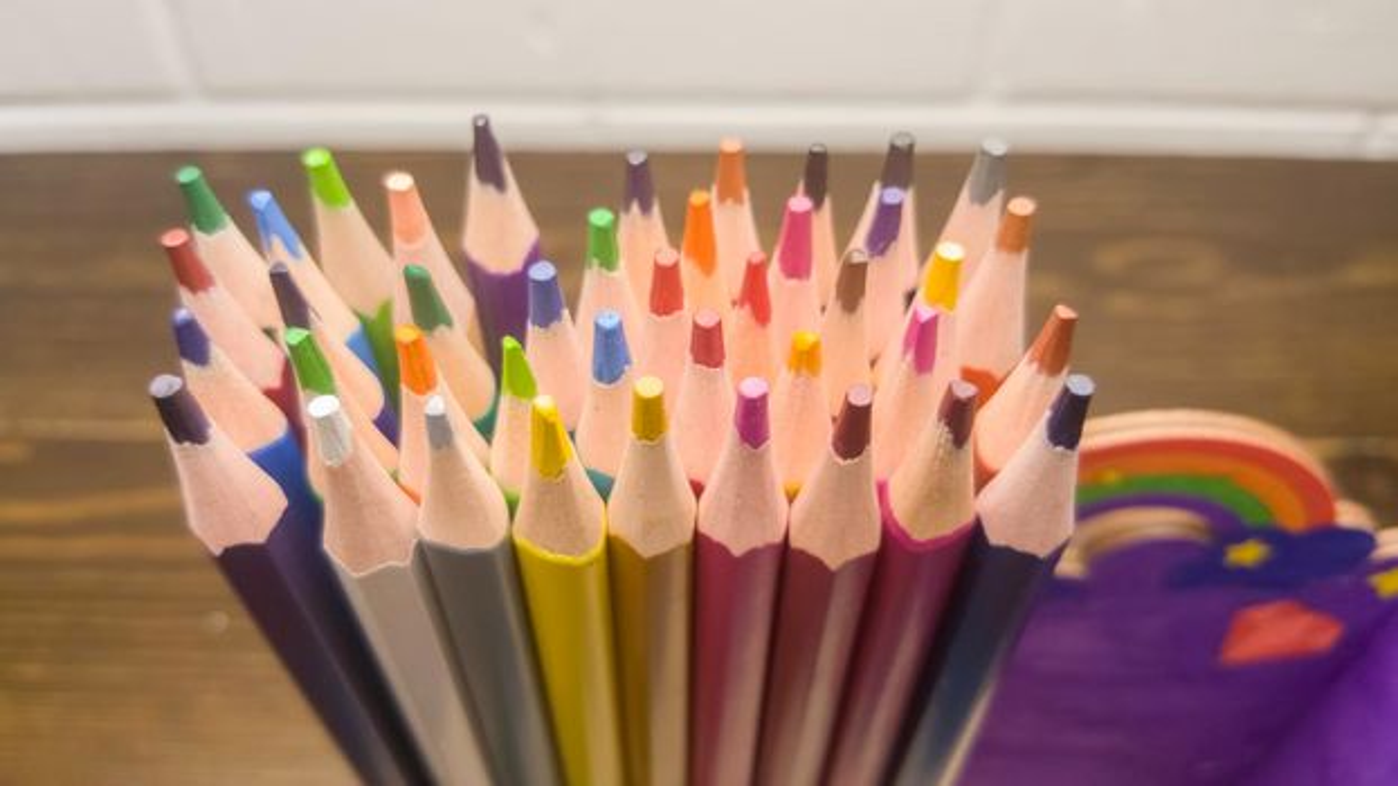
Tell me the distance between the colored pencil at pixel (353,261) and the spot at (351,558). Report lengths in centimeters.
about 3.7 cm
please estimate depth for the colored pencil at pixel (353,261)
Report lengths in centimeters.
about 21.7 cm
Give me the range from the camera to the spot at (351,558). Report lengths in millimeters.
about 192 mm
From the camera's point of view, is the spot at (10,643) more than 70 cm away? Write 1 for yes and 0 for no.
0
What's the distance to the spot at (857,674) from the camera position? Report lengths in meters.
about 0.210 m
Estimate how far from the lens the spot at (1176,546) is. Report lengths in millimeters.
about 213 mm
